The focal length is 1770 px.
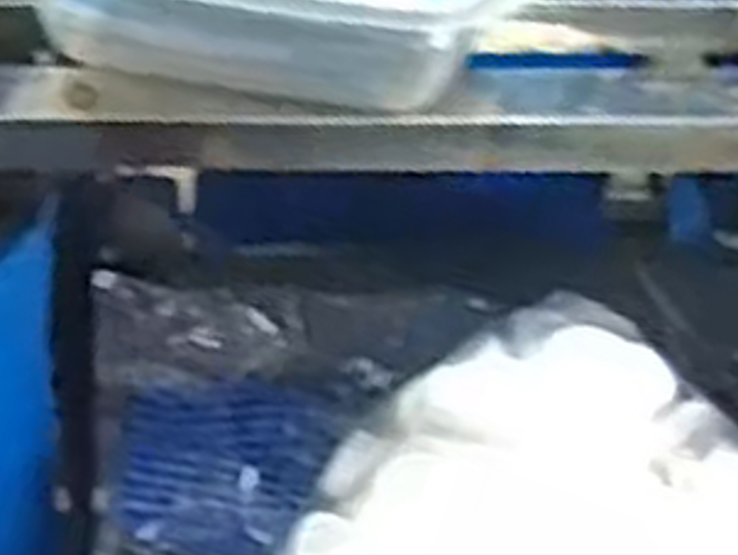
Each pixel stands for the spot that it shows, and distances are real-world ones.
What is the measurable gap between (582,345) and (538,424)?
0.040 metres

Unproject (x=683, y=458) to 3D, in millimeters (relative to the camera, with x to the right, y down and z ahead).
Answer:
(127, 74, 744)

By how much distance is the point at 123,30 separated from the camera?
57.5cm

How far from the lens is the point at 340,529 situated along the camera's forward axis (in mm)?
712

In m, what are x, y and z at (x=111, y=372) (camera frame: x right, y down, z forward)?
(-0.117, 0.043, 0.797)

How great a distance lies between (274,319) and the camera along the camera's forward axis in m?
0.815

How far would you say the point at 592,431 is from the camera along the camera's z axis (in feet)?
2.443

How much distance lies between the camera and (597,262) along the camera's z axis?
86.8 cm

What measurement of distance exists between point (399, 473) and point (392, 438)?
0.052ft

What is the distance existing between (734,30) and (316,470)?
0.813 ft

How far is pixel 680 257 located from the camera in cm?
87.0

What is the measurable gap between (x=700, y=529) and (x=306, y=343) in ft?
0.624

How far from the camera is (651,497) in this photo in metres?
0.735

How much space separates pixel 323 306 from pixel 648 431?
0.530 ft

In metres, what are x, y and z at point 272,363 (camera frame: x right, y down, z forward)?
(-0.043, 0.038, 0.795)

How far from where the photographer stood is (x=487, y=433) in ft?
2.410

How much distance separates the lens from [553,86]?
60.7 centimetres
